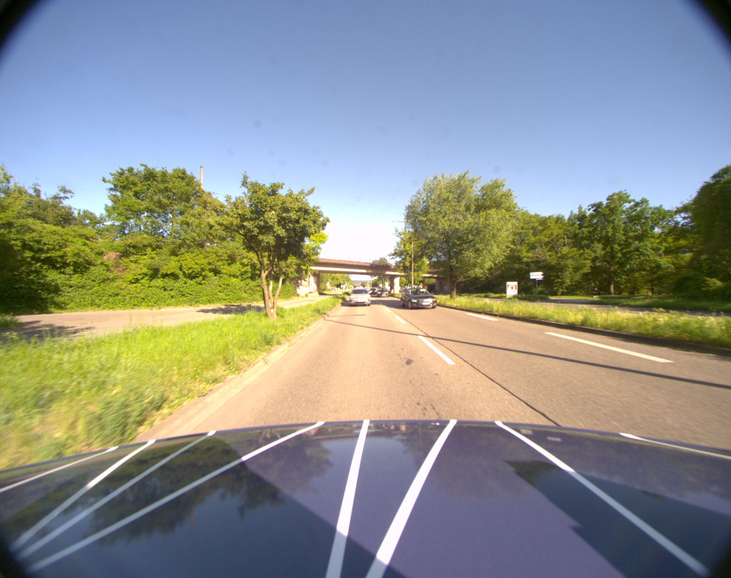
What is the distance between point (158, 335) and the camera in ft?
24.1

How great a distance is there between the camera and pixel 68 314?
13.5 meters

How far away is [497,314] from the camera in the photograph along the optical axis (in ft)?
41.0

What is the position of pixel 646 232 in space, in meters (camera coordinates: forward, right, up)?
(35.09, 38.27, 8.09)

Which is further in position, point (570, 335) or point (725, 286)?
point (725, 286)

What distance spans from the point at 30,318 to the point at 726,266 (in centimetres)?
4719

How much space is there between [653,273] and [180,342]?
59.5m

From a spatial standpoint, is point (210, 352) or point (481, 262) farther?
point (481, 262)

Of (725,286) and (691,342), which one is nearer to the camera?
(691,342)

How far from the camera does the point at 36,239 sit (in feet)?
41.0

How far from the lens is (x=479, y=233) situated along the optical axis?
16.3 meters

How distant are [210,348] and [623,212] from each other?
162 ft

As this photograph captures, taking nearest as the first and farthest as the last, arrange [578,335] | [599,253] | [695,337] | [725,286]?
[695,337] → [578,335] → [725,286] → [599,253]

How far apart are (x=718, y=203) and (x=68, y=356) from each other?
35743mm

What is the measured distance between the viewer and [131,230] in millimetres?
18820

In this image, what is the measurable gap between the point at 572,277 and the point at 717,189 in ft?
59.8

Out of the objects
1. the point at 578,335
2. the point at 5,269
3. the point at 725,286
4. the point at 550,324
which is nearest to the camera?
the point at 578,335

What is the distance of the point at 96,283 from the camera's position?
15001 mm

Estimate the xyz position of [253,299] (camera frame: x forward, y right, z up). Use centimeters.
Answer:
(2246, -996, -62)

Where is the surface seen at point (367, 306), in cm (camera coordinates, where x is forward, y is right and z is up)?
(2437, 5, -138)

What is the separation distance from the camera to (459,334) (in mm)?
8916

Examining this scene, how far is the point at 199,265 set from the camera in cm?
1868

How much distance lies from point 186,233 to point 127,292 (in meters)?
5.18
